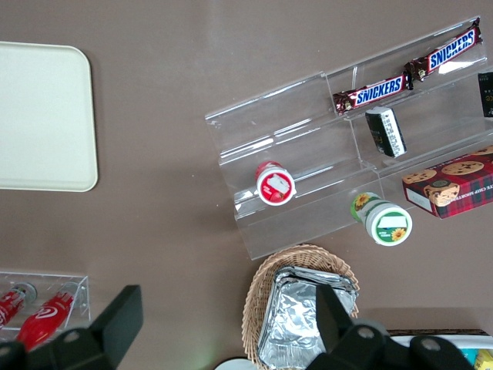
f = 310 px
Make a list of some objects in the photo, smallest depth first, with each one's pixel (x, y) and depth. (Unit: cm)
- white green-lidded container: [389, 224]; 36.8 cm
- white red-lidded container: [275, 186]; 41.1 cm
- small black box: [385, 130]; 44.3 cm
- chocolate bar: [345, 101]; 49.4 cm
- foil-wrapped package: [290, 338]; 56.5 cm
- clear plastic tray: [331, 157]; 57.8 cm
- wicker basket: [306, 255]; 60.9 cm

